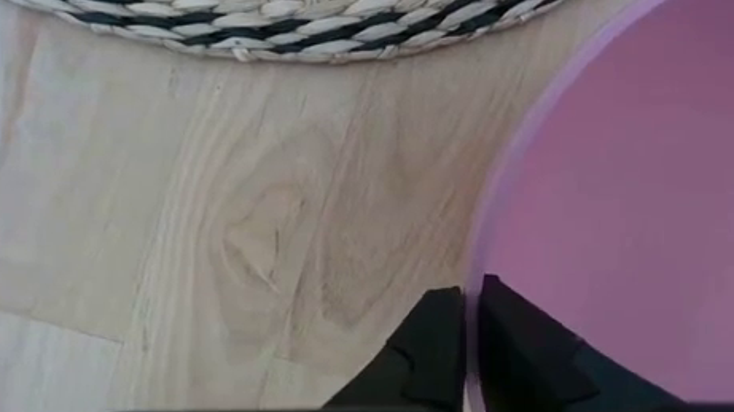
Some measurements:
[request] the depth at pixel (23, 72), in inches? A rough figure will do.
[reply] About 6 inches.
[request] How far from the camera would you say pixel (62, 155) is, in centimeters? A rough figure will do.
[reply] Roughly 16 centimeters from the viewpoint.
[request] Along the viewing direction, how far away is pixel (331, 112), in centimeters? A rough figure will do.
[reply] Approximately 16 centimeters.
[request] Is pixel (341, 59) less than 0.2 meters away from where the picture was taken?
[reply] Yes.
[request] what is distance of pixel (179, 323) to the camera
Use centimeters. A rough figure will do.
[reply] 17 centimeters or so.
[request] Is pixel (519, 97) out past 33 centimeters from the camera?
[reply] No.
